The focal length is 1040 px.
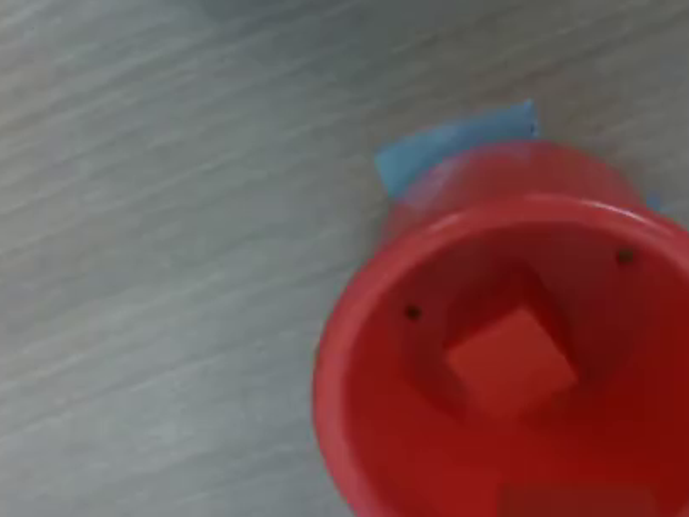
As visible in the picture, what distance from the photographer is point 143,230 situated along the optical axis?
0.29m

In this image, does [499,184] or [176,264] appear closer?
[499,184]

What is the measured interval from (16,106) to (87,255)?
4.5cm

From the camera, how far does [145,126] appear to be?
0.916 feet

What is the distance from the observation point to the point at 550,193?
0.20 meters

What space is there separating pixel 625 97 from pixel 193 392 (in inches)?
5.83

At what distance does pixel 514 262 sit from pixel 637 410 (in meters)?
0.05

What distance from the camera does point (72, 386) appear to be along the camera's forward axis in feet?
1.02

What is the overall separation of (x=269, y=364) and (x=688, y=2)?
150 millimetres

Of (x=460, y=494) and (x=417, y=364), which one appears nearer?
(x=460, y=494)

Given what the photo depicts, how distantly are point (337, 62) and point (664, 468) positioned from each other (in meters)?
0.13

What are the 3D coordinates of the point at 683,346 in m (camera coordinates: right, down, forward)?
(0.081, 0.021, 0.247)

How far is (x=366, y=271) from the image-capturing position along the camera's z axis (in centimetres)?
21.2

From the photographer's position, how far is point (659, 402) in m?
0.25

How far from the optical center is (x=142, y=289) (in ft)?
0.97

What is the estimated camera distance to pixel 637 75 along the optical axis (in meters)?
0.26

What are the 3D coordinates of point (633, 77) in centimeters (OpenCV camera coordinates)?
(7.4, -4.6, 26.3)

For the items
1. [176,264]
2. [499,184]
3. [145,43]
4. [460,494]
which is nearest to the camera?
[499,184]

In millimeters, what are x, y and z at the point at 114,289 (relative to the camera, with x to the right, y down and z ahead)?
(-65, 9, 298)

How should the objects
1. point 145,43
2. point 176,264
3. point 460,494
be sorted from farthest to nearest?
1. point 176,264
2. point 145,43
3. point 460,494

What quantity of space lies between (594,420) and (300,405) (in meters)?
0.09

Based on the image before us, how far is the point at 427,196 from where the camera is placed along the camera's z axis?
24.3 cm
